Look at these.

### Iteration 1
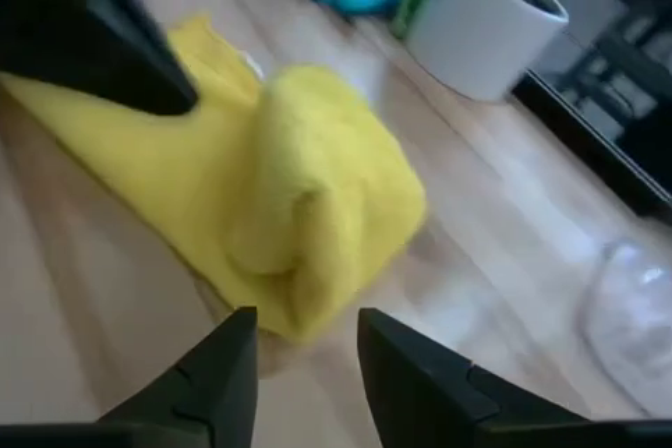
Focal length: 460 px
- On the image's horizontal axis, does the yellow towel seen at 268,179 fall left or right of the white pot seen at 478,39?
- Left.
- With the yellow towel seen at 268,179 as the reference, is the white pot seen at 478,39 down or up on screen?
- Up.
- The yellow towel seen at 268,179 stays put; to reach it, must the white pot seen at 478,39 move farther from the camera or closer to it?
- Closer.

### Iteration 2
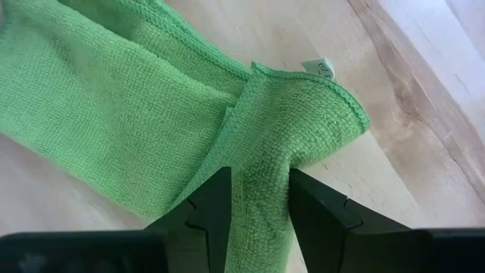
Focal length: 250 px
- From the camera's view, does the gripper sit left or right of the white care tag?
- Left.
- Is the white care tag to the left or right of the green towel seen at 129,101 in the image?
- Right.
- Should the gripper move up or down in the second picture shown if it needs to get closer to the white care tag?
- Up.
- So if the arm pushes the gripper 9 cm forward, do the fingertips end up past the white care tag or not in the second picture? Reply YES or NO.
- YES.
